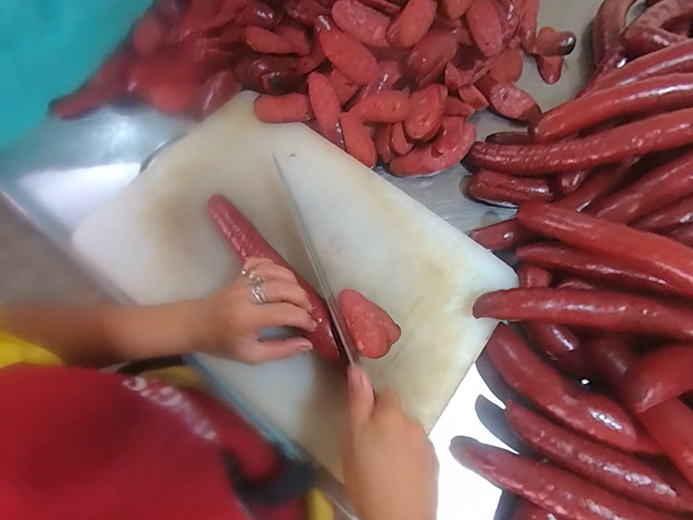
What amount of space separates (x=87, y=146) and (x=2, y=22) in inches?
6.76

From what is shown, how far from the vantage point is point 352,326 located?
365mm

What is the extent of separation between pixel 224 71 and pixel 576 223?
0.465 metres

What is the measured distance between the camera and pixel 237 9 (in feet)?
1.449

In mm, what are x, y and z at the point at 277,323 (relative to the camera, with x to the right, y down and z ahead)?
(-61, 56, 308)

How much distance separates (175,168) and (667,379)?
53.7cm

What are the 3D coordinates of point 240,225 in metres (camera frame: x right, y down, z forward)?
(-0.114, -0.037, 0.375)

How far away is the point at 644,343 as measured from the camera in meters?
0.339

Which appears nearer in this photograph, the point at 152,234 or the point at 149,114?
the point at 152,234

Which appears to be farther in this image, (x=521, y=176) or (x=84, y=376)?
(x=521, y=176)

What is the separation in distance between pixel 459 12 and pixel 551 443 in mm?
517

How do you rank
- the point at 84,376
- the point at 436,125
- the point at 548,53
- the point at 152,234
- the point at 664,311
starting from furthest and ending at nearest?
the point at 548,53 → the point at 436,125 → the point at 152,234 → the point at 664,311 → the point at 84,376

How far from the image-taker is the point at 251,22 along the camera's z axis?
17.85 inches

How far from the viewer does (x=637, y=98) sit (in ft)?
1.260

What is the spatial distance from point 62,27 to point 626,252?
71.1 cm

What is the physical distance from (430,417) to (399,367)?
0.057 metres

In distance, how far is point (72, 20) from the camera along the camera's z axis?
44.9cm

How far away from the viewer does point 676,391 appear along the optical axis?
293mm

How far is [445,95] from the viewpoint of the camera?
449 millimetres

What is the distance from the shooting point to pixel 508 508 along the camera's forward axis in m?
0.346

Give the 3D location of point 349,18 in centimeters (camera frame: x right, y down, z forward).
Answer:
(0.4, -28.8, 41.6)

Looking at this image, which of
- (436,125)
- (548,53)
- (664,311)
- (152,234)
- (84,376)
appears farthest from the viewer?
(548,53)
